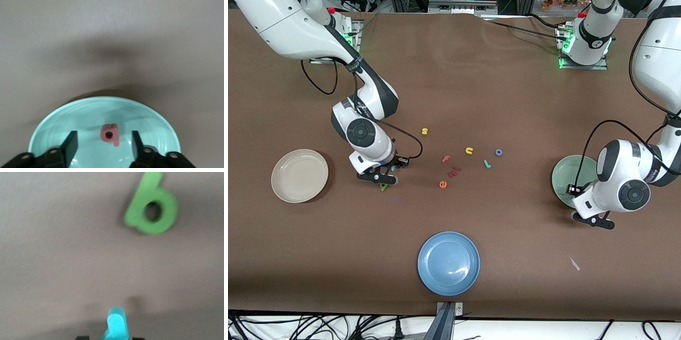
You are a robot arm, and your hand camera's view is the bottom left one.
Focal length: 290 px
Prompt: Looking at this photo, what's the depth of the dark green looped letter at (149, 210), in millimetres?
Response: approximately 159 mm

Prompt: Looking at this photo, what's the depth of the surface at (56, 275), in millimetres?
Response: approximately 173 mm

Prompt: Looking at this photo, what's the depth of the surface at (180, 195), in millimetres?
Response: approximately 156 mm

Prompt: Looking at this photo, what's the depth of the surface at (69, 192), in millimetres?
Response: approximately 160 mm

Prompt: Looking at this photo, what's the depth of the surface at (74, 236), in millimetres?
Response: approximately 166 mm

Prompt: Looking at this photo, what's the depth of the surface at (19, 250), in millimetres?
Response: approximately 170 mm

